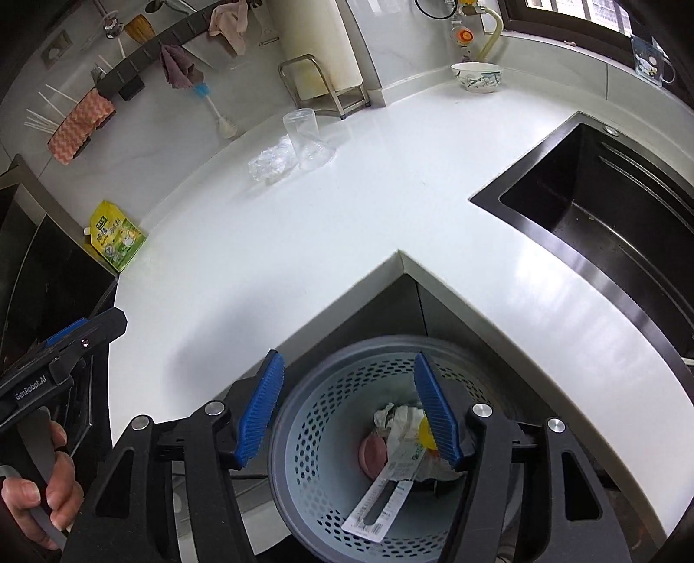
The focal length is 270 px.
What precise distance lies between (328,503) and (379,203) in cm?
37.1

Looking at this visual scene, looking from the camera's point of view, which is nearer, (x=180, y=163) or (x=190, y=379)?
(x=190, y=379)

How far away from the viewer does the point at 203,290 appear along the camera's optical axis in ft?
1.021

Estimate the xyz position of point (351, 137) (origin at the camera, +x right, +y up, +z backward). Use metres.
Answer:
(0.005, 0.275, -0.406)

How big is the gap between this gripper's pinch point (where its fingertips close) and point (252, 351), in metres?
0.138

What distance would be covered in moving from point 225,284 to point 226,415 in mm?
258

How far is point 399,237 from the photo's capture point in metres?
0.246

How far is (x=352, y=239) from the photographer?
265mm

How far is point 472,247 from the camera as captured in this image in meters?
0.213

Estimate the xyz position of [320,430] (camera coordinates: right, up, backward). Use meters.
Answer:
(-0.036, -0.176, -0.315)

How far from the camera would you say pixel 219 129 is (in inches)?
20.28

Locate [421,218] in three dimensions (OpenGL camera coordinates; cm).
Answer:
(7.3, 7.7, -25.1)

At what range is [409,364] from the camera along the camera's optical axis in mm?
294

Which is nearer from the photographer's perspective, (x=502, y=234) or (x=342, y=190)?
(x=502, y=234)

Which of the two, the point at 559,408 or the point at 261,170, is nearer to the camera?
the point at 559,408

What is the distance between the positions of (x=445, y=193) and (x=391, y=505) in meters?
0.372

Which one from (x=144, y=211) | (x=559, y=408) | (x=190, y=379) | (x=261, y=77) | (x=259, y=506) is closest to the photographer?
(x=559, y=408)

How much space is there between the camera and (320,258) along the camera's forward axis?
26.6 centimetres

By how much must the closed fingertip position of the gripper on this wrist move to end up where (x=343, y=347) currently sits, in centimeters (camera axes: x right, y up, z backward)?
(-0.6, -2.3, -17.5)

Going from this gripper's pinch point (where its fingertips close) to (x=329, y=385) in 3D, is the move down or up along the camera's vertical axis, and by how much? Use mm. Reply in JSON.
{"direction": "down", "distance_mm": 66}

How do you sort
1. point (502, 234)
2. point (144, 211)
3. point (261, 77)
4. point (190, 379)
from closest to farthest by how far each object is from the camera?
point (502, 234) → point (190, 379) → point (261, 77) → point (144, 211)

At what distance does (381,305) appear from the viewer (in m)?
0.302

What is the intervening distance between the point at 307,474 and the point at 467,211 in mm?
348

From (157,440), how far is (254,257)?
0.882 feet

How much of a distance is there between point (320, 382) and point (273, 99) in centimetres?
68.0

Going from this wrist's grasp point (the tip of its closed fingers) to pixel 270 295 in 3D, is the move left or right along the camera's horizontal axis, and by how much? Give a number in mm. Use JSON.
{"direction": "left", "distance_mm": 79}

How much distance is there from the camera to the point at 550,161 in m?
0.250
